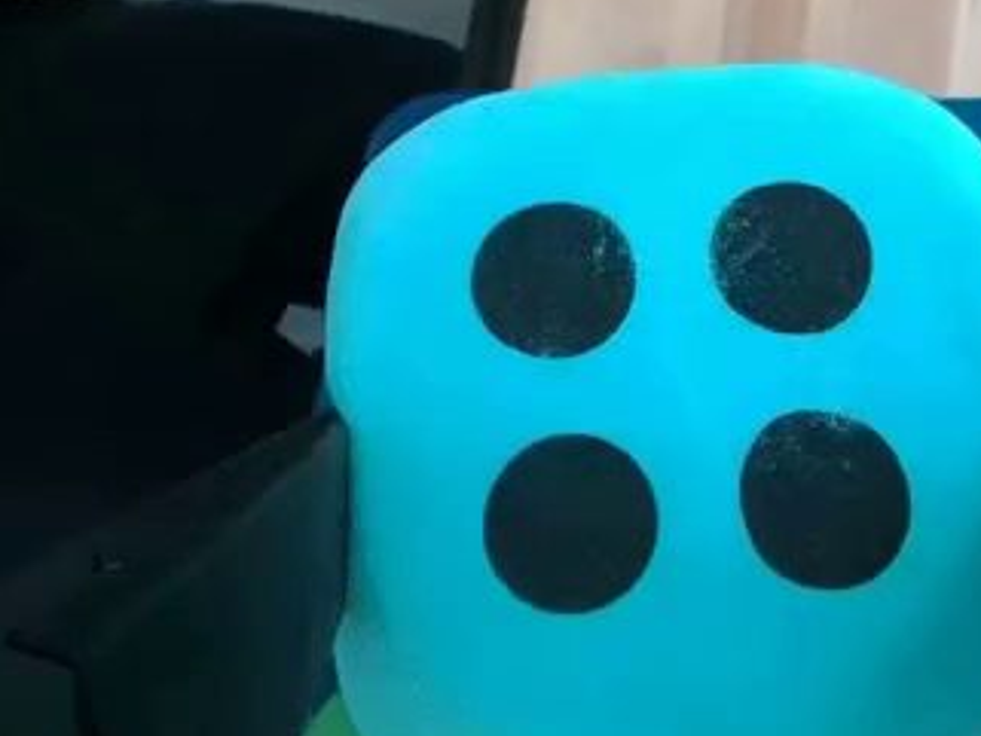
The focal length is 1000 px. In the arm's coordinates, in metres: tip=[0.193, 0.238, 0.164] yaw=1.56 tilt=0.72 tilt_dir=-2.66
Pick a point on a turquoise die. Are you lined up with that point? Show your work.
Turquoise die: at (695, 352)
Where the gripper would land if it went straight down: (719, 459)
Error right in the image ≈ 0.001 m
Error up in the image ≈ 0.009 m
Image right, in the arm's axes = (cos(yaw), sin(yaw)) = (cos(1.56), sin(1.56)) = (0.011, 1.000)
Image up, in the arm's axes = (-sin(yaw), cos(yaw)) = (-1.000, 0.011)
Move = error right * image right + error up * image up = 0.001 * (0.011, 1.000) + 0.009 * (-1.000, 0.011) = (-0.009, 0.001) m
Target = tip + move = (0.193, 0.238) + (-0.009, 0.001) = (0.184, 0.239) m
Distance to move = sqrt((-0.009)^2 + 0.001^2) = 0.009 m
Lined up (within 0.02 m)? 0.009 < 0.02, so yes
